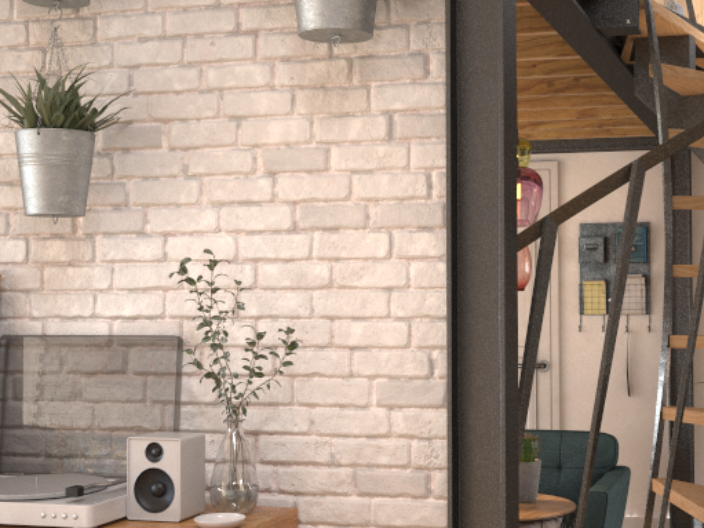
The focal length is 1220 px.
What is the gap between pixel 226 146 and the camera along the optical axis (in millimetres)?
3110

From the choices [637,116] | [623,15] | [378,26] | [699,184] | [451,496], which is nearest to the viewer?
[451,496]

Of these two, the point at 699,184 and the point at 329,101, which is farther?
the point at 699,184

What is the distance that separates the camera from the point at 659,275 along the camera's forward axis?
7.33 meters

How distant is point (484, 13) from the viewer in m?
2.84

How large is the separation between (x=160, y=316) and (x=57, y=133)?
1.71 feet

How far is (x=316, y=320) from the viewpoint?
9.89 feet

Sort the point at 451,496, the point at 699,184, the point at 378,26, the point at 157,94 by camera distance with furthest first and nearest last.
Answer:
1. the point at 699,184
2. the point at 157,94
3. the point at 378,26
4. the point at 451,496

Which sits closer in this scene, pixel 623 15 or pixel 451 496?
pixel 451 496

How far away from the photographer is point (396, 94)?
2.95 metres

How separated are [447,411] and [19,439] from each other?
1170mm

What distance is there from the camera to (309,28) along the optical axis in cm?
276

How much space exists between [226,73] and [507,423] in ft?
3.70

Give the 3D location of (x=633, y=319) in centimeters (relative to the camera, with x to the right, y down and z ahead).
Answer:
(173, 34, 738)

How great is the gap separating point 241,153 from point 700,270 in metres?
1.17

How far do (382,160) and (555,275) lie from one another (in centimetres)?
474

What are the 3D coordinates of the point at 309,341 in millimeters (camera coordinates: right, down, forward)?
(-102, 188, 3017)

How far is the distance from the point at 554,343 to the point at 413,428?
15.6 feet

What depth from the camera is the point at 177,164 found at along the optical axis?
3.15 metres

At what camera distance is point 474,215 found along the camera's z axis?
2.83 m

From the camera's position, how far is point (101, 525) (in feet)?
9.23

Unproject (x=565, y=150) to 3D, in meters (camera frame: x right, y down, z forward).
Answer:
(1.31, -0.70, 7.42)

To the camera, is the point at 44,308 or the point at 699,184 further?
the point at 699,184
